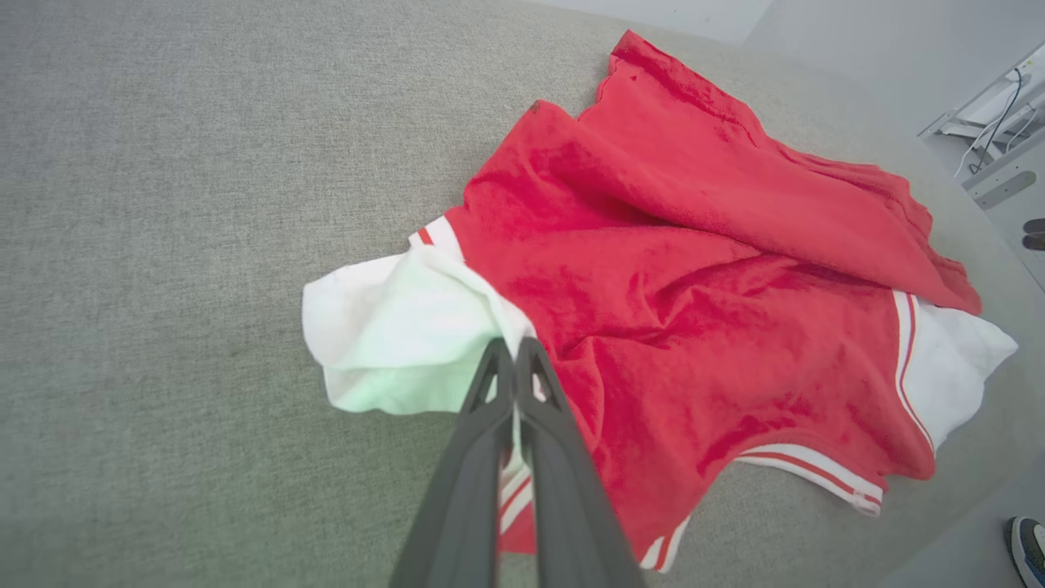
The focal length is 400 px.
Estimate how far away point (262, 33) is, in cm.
21.8
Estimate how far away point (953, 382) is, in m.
0.225
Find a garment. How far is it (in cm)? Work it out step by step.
Pixel: (723, 276)
Edges: (585, 112), (875, 514)
Span in pixels = √((875 − 585)² + (514 − 112)²) = 496 px
True span ≈ 25.8 cm
Distance = focal length × true span ÷ span in pixels = 400 × 25.8 ÷ 496 = 20.8 cm
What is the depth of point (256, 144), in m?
0.179
